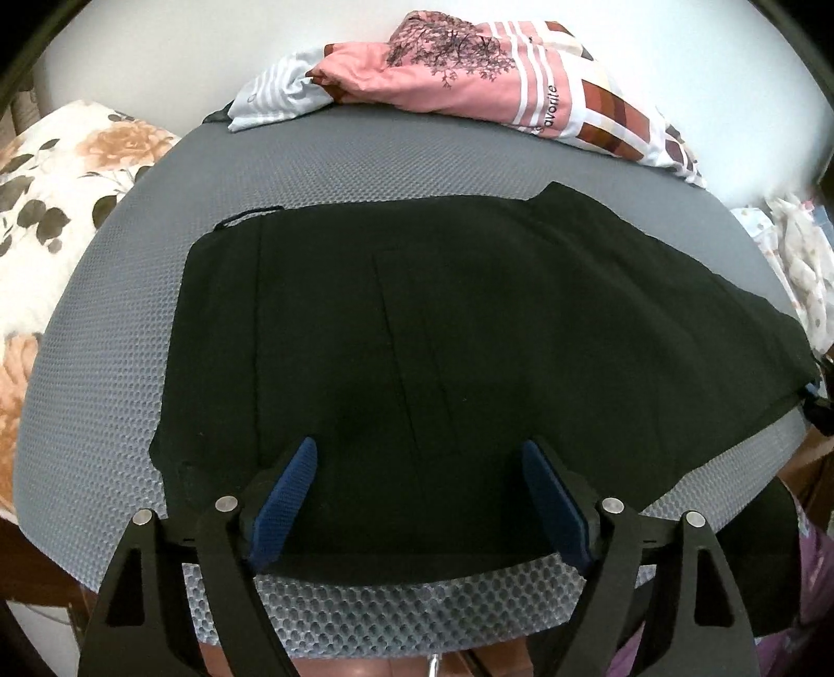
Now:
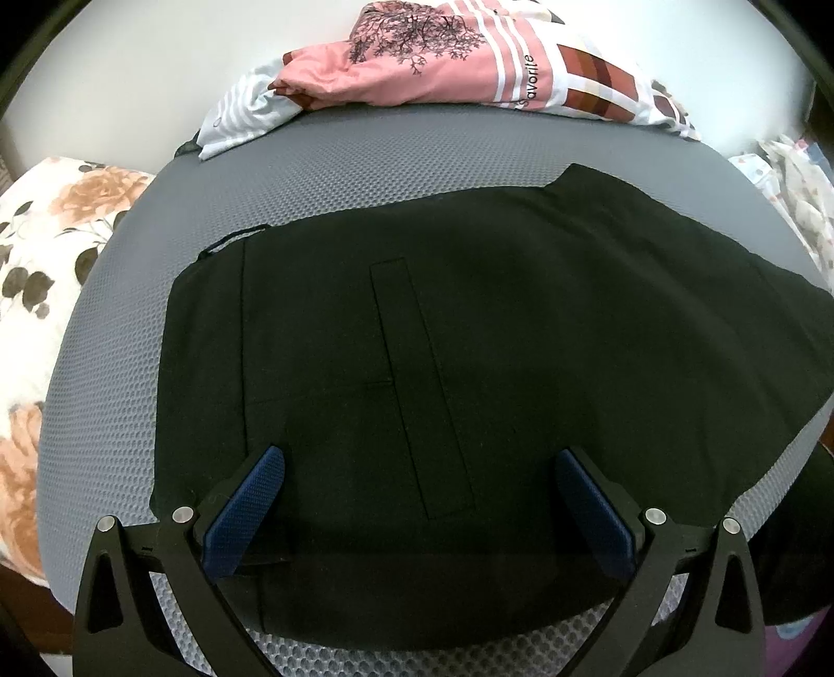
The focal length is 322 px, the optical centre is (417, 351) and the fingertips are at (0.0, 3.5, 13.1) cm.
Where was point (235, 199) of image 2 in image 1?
[259, 174]
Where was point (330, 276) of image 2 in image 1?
[339, 253]
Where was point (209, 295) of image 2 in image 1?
[226, 262]
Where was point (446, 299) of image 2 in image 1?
[439, 285]
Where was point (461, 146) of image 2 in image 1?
[472, 158]
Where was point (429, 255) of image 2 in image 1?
[429, 247]
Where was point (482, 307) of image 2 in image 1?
[470, 296]
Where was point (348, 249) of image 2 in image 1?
[359, 233]
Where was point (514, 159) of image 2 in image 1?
[518, 177]
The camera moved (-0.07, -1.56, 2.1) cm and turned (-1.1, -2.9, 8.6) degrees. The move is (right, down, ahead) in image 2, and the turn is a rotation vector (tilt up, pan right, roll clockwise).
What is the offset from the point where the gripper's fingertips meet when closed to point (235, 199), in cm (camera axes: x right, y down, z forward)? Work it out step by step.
Same point in image 1: (259, 174)
Lens distortion: too large to triangulate
Depth by eye: about 23.0 cm
Right of the camera: about -16.3 cm
Down from the camera: about -13.6 cm
Offset = (right, down, depth) - fingertips = (-16.3, -13.6, 23.0) - (0.0, 3.5, 13.1) = (-16.3, -17.1, 9.9) cm
Between the fingers? no
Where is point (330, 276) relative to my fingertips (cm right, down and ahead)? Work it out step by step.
Same point in image 1: (339, 253)
Lens distortion: too large to triangulate
Depth by eye: about 15.8 cm
Right of the camera: about -4.5 cm
Down from the camera: about -3.9 cm
Offset = (right, down, depth) - fingertips = (-4.5, -3.9, 15.8) - (0.0, 3.5, 13.1) = (-4.5, -7.4, 2.7) cm
Between the fingers? no
